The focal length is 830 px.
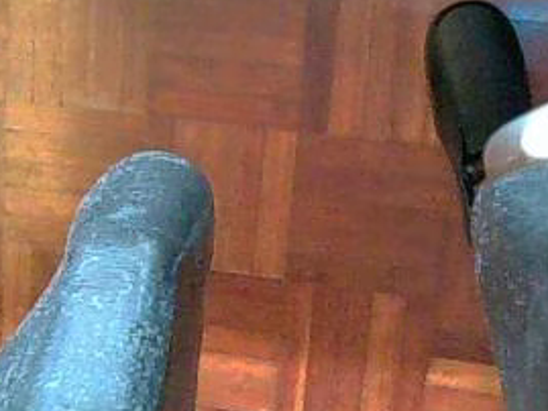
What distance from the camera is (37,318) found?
0.069 m

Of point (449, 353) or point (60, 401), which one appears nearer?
point (60, 401)

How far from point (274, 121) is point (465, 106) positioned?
16.1 centimetres

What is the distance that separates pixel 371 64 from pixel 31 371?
60.7 cm

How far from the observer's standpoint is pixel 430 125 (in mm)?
654

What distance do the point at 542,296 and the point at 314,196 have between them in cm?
60.6

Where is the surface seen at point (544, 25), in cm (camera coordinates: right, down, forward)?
(20.6, -13.7, 61.8)

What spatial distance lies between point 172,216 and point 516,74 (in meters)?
0.558

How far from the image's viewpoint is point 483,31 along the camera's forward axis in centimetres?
60.4

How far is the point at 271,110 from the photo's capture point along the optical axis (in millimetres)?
672

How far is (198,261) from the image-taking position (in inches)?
3.54

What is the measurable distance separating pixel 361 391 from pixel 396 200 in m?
0.172

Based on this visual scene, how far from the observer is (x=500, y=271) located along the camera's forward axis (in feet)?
0.308

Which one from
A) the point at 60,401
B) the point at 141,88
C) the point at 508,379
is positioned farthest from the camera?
the point at 141,88

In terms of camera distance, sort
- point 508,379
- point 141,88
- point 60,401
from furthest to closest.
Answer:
point 141,88
point 508,379
point 60,401

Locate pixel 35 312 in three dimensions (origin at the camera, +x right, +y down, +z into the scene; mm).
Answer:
(-20, 9, 71)

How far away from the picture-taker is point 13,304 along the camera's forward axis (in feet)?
2.501

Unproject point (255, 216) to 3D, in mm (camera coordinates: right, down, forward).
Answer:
(-15, 8, 697)

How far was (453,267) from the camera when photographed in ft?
2.230

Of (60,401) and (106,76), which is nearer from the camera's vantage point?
(60,401)

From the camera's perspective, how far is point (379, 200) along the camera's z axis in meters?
0.676

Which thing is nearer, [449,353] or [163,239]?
[163,239]

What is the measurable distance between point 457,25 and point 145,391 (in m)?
0.587
